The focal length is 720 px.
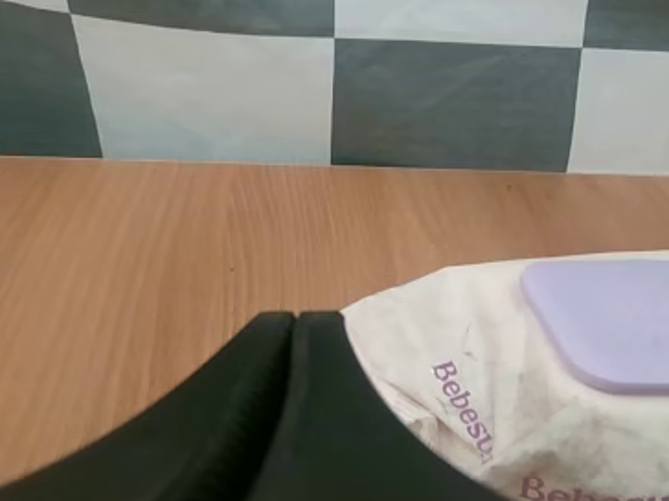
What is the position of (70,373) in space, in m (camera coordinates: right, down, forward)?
(-0.108, 0.050, 0.305)

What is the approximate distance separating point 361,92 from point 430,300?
0.20 meters

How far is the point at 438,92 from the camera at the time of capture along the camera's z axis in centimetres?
44.0

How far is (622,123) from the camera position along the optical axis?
45.2cm

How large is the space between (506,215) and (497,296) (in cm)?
16.6

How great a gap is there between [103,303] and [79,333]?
21 mm

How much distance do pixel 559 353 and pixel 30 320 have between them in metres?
0.23

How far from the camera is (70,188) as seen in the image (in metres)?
0.42

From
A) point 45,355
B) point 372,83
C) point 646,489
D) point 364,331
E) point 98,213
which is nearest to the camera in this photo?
point 646,489

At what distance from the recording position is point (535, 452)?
20.3 centimetres

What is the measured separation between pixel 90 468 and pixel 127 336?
0.26m

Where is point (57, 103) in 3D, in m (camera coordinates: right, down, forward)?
(-0.171, -0.092, 0.453)

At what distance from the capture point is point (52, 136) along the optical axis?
46.5 cm

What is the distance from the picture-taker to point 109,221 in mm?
397

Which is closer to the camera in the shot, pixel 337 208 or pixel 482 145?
pixel 337 208

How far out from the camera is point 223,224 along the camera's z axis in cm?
39.9

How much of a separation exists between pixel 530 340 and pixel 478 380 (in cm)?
2.7

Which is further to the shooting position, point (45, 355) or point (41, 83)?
point (41, 83)

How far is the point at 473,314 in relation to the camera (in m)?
0.27

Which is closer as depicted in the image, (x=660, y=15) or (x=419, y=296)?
(x=419, y=296)

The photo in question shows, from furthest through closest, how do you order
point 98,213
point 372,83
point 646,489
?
point 372,83
point 98,213
point 646,489

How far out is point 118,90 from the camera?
17.50 inches

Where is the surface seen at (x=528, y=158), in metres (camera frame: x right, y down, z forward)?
(0.128, -0.061, 0.460)
